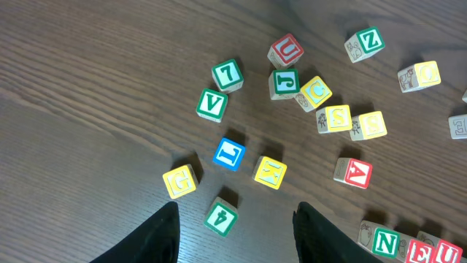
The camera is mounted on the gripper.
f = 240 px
To bring the tool in line with the yellow cube at [180, 180], nudge it left.
The red-faced cube at [420, 252] lies to the gripper's right.
The depth of the yellow cube at [180, 180] is 0.266 m.
The forward offset of the red-faced cube at [420, 252] from the gripper's fingertips along the gripper's axis is 0.112 m.
In the wrist camera image, pointing straight at the red-faced cube at [420, 252] requires the gripper to move down.
